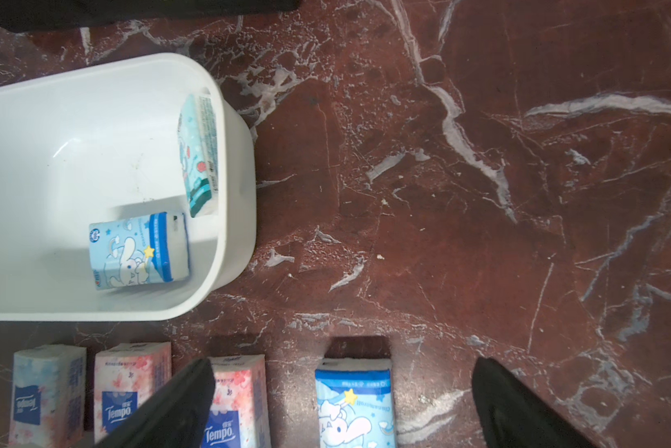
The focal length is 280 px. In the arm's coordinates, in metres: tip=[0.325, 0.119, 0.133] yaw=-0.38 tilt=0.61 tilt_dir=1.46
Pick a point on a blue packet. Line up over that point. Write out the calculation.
Blue packet: pixel (139, 246)
Where the gripper would land: (371, 305)
Gap right in the picture ≈ -0.179 m
Gap up in the picture ≈ 0.041 m
Picture right, in the arm's axes = (cos(yaw), sin(yaw)) = (cos(-0.38), sin(-0.38)) = (0.929, -0.371)
Picture up, in the arm's axes = (-sin(yaw), cos(yaw)) = (0.371, 0.929)
Move = gap right × picture right + gap up × picture up = -0.179 × (0.929, -0.371) + 0.041 × (0.371, 0.929) = (-0.151, 0.104) m
Goal = tip + move = (0.325, 0.119) + (-0.151, 0.104) = (0.174, 0.223) m
Length of the move = √((-0.151)² + 0.104²) = 0.183 m
Lined up before moving (within 0.02 m)? 0.183 ≥ 0.02, so no
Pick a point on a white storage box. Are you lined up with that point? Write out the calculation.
White storage box: pixel (68, 151)
Where the gripper would land: (371, 305)
Gap right in the picture ≈ -0.297 m
Gap up in the picture ≈ 0.127 m
Picture right, in the arm's axes = (cos(yaw), sin(yaw)) = (cos(-0.38), sin(-0.38)) = (0.929, -0.371)
Picture up, in the arm's axes = (-sin(yaw), cos(yaw)) = (0.371, 0.929)
Move = gap right × picture right + gap up × picture up = -0.297 × (0.929, -0.371) + 0.127 × (0.371, 0.929) = (-0.229, 0.228) m
Goal = tip + move = (0.325, 0.119) + (-0.229, 0.228) = (0.096, 0.347) m
Length of the move = √((-0.229)² + 0.228²) = 0.323 m
Lined up (within 0.02 m)? 0.323 ≥ 0.02, so no
